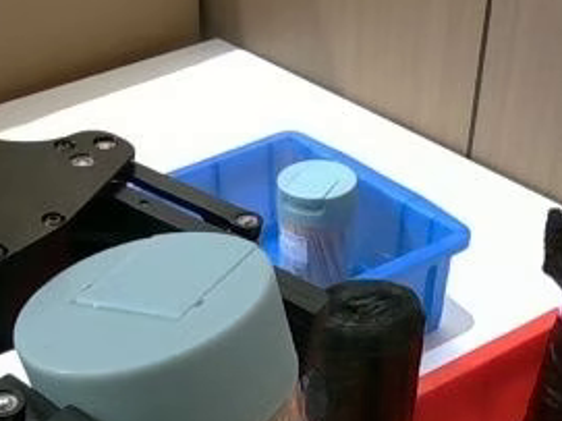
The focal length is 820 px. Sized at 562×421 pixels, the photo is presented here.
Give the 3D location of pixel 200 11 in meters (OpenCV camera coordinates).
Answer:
(-0.096, -0.232, 0.969)

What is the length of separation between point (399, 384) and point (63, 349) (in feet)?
0.591

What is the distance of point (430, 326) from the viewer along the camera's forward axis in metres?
0.523

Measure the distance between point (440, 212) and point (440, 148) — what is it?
228 mm

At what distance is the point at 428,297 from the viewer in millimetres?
506

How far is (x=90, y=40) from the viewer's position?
881 mm

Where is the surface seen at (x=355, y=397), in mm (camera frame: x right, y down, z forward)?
(25, 65, 286)

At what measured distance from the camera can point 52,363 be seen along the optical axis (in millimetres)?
129

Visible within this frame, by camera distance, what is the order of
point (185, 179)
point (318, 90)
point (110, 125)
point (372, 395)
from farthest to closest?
point (318, 90) → point (110, 125) → point (185, 179) → point (372, 395)

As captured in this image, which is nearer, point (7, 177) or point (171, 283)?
point (171, 283)

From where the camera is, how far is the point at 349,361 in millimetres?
278

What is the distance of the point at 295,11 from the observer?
837mm

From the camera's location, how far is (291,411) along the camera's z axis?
0.144 metres

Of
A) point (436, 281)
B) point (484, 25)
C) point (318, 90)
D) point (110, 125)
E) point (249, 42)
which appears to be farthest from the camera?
point (249, 42)

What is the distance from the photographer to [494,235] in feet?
2.039

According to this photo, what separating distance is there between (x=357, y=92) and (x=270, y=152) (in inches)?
9.14

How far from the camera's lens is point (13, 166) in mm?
183

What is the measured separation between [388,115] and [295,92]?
104mm

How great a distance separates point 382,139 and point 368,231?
207 millimetres

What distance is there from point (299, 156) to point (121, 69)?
36.9 cm

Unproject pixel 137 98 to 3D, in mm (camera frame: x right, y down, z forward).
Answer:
(-147, -115, 834)

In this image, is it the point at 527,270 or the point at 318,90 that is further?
the point at 318,90

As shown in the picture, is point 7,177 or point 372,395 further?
point 372,395
